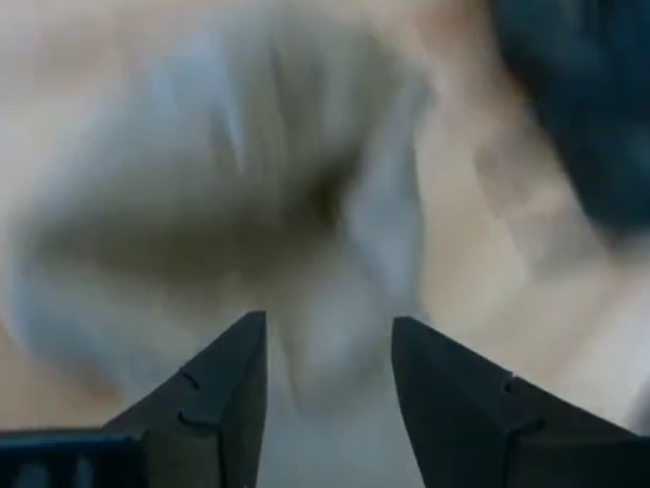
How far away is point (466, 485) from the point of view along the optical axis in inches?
2.90

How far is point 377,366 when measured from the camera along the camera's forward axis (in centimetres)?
27.7

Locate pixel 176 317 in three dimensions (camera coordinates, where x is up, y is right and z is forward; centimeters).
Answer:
(-3.6, -7.2, 22.2)

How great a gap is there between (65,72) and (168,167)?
6.3 centimetres

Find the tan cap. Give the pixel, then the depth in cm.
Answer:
(260, 190), 25.7 cm

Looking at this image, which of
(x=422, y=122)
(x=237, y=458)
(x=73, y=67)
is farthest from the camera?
(x=422, y=122)

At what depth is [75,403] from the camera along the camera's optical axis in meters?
0.194

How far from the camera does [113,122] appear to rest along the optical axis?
0.222m

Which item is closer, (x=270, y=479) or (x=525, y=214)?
(x=270, y=479)

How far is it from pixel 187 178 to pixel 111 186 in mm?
37

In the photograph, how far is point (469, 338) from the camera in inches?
12.55

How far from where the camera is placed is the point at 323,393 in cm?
25.6

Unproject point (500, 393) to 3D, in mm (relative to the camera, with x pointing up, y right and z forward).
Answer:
(-22, 26, 71)

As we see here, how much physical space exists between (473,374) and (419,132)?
0.887 ft

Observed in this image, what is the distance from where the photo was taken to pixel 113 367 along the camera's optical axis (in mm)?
204

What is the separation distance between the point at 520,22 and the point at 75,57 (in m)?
0.310

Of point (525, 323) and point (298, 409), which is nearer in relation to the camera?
point (298, 409)

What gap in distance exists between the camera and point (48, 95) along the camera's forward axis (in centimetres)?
20.9
